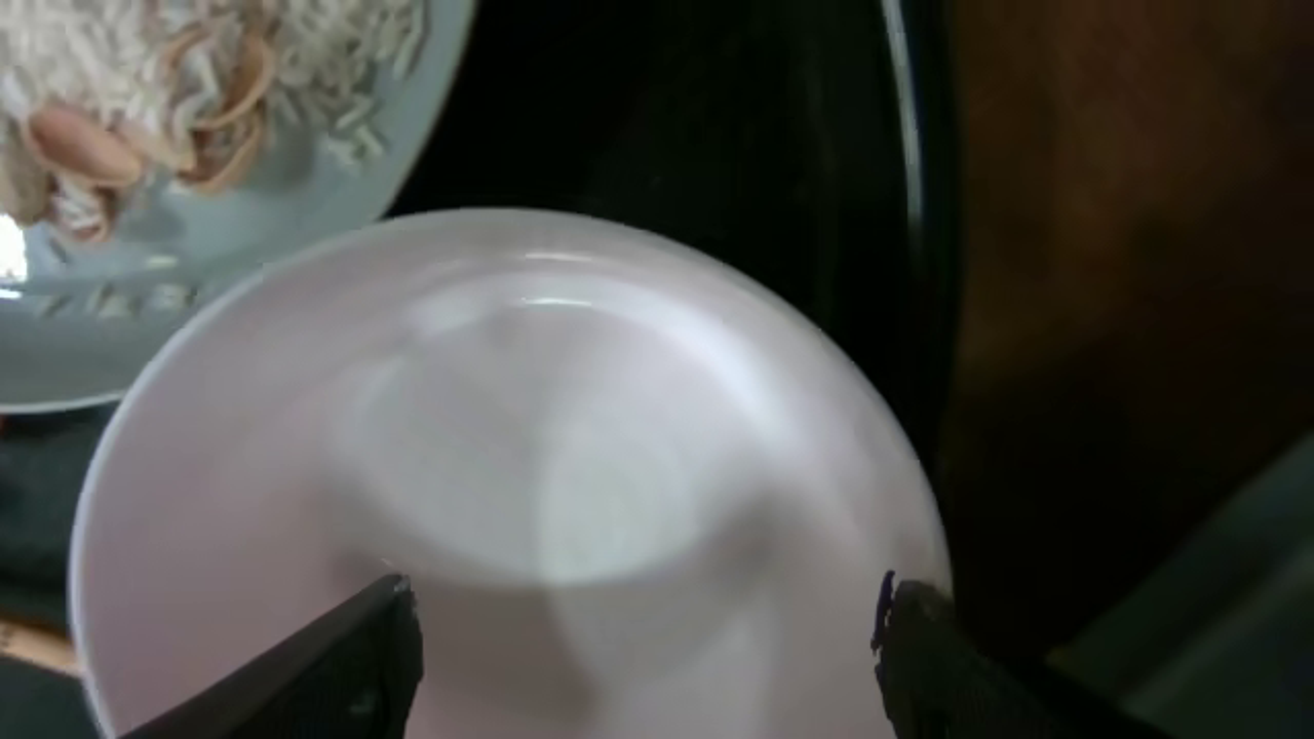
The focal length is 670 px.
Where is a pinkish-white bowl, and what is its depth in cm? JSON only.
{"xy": [516, 473], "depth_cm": 13.2}
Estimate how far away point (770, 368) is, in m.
0.106
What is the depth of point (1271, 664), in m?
0.099
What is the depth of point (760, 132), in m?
0.121
